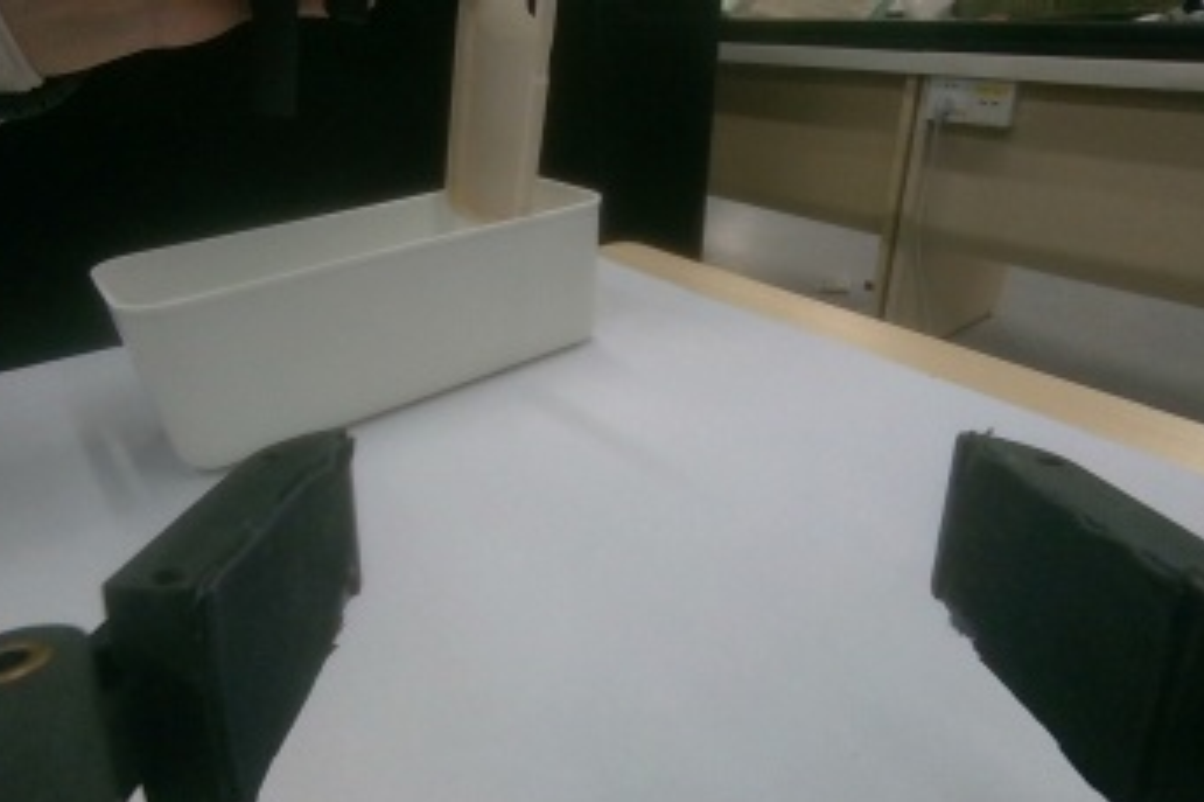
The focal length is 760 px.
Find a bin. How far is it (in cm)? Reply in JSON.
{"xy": [362, 316], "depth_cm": 40.0}
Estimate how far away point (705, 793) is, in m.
0.230
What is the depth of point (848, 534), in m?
0.330
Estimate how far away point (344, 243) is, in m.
0.477
